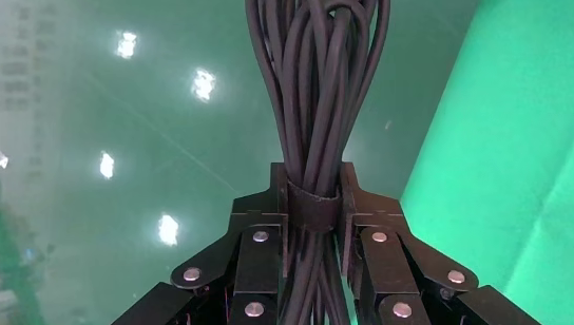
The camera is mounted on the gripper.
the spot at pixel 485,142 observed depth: 38cm
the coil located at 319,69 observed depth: 14cm
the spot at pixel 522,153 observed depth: 37cm
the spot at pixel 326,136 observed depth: 14cm
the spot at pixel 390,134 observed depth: 44cm
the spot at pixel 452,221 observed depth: 41cm
